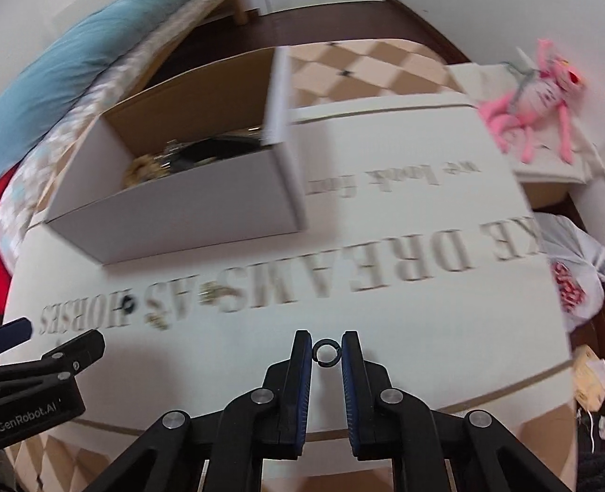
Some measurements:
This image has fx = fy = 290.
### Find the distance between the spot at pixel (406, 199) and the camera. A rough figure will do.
178 mm.

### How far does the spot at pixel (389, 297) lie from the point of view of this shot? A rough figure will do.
151 mm.

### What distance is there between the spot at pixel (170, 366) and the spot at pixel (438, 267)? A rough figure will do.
171 mm.

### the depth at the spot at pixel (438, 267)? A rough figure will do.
153 mm.

